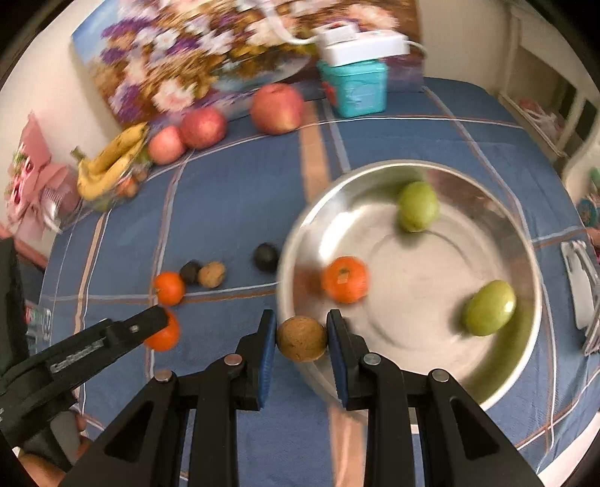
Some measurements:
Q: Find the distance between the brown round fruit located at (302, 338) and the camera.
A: 10.7 cm
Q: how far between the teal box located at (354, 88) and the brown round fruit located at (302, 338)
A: 30.5 cm
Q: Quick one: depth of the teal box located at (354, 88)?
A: 23.9 cm
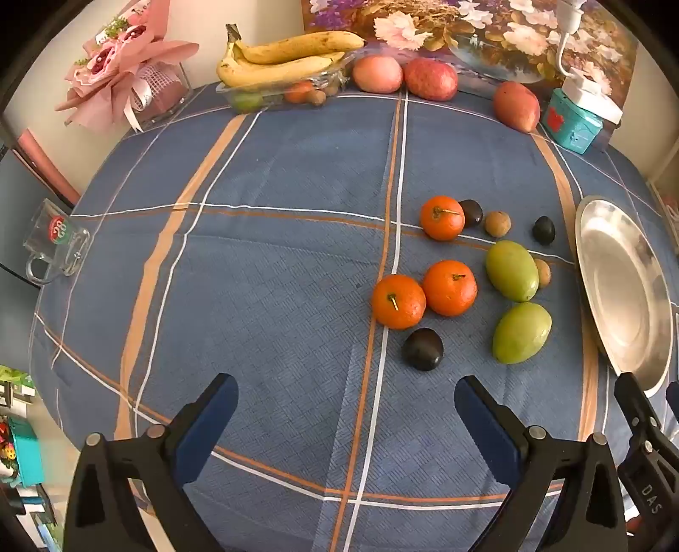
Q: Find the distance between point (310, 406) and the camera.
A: 16.7 cm
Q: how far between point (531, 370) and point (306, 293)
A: 19.1 cm
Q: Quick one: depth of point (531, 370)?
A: 16.2 cm
